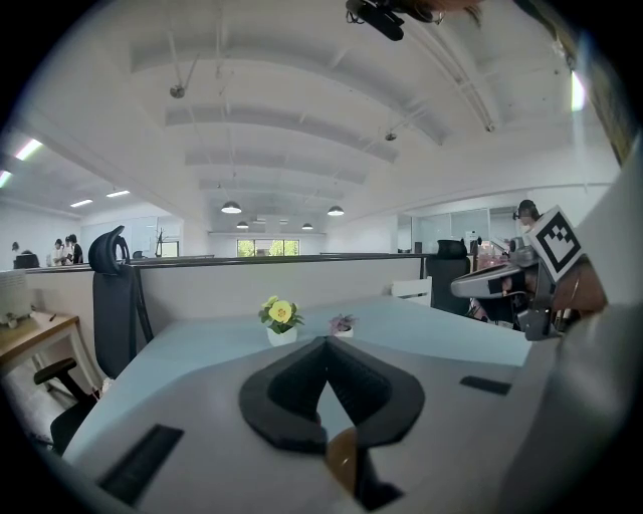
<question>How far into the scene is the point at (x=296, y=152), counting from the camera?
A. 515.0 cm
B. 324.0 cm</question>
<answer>B.</answer>
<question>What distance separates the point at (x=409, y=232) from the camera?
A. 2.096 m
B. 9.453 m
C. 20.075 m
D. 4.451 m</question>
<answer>D.</answer>
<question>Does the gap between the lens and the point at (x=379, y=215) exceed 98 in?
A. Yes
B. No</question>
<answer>A.</answer>
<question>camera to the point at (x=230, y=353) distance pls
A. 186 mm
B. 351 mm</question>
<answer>B.</answer>
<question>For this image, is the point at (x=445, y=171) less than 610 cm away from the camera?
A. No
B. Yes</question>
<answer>B.</answer>
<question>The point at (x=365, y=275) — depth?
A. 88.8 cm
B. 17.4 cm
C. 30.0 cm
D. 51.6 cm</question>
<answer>A.</answer>
